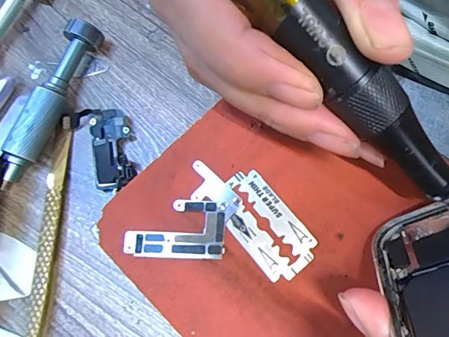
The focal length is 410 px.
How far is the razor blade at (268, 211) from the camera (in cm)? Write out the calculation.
Opposite edges: (227, 180), (301, 270)
Physical size ~ 4.3 cm
Apparent size = sqrt((301 - 227)**2 + (270 - 180)**2) = 117 px
Distance = focal length * physical size / apparent size = 410 * 4.3 / 117 = 15.1 cm
